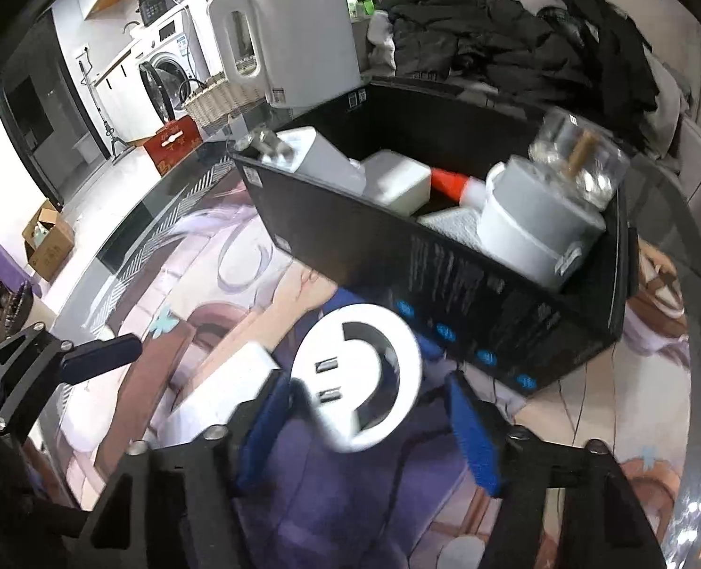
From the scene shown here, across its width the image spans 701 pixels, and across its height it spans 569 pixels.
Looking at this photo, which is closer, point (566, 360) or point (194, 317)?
point (566, 360)

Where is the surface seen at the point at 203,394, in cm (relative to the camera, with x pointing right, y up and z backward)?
(-8.0, -5.7, -13.4)

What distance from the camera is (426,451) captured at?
0.106 metres

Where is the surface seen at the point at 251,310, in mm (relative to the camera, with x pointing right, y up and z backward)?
(-57, -14, -159)

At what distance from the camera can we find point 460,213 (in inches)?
5.86

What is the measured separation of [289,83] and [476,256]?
0.380 meters

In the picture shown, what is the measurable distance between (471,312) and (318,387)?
0.210 ft

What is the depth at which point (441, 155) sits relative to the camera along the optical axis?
19.0 cm

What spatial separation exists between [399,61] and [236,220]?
67.4cm

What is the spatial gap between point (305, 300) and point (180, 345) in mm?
85

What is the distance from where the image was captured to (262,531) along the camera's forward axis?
0.091m

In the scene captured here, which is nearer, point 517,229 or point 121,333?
point 517,229

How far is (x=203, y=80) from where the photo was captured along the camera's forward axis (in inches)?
34.71

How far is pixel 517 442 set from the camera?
0.204ft

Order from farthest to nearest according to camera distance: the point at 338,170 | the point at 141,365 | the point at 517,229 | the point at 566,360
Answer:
1. the point at 141,365
2. the point at 338,170
3. the point at 517,229
4. the point at 566,360

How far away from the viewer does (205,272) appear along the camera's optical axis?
0.182m

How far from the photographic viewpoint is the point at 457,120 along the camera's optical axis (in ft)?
0.532

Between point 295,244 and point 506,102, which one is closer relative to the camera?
point 295,244

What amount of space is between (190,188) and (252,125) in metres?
0.140

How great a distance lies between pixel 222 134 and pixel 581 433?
0.477m

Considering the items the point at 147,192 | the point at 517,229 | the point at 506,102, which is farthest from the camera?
the point at 506,102

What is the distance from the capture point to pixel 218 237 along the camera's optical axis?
7.88 inches

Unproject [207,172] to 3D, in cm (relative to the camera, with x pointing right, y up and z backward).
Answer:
(-15.7, 12.4, -27.2)
